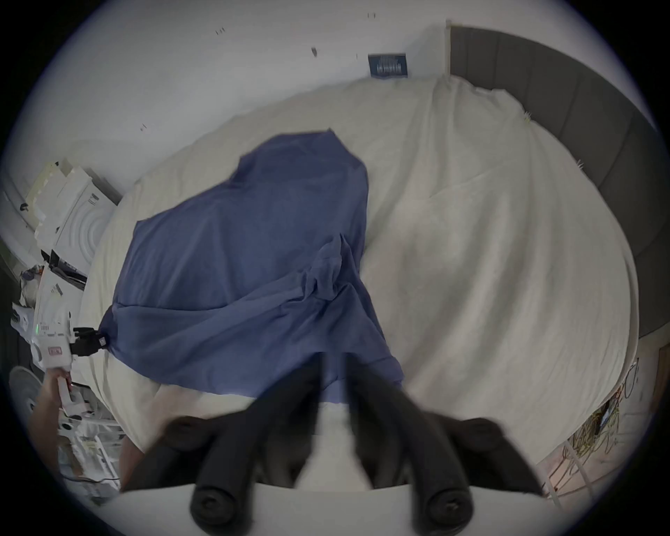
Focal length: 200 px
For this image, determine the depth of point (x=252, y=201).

273 mm

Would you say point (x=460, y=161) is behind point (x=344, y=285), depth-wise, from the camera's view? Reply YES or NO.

YES

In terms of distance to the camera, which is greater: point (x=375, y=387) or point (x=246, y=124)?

point (x=246, y=124)

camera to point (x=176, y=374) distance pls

182 mm

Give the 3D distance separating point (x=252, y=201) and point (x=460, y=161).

322 mm

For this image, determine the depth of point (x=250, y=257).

232 mm

